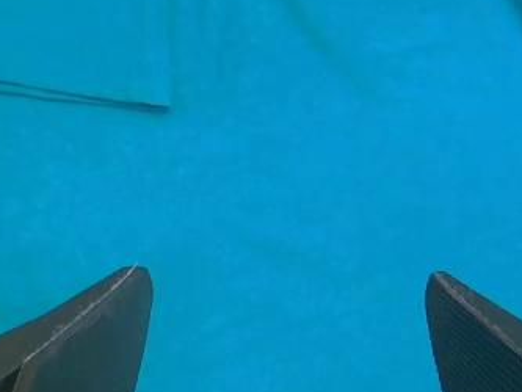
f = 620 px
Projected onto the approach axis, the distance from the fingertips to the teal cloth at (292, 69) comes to twenty-one centimetres.
